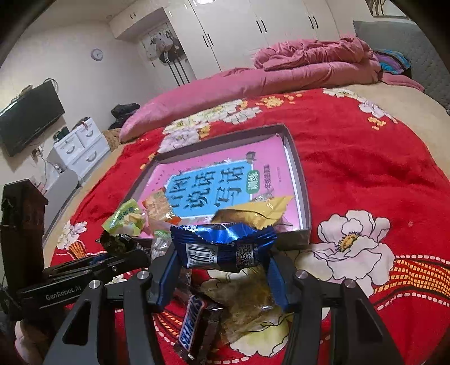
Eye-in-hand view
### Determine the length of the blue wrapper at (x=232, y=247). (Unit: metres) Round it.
0.06

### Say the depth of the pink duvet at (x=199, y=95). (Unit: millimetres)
612

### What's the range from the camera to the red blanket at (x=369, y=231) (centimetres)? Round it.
12

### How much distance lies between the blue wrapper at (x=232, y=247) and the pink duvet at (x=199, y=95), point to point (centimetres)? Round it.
69

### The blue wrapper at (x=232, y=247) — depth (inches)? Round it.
4

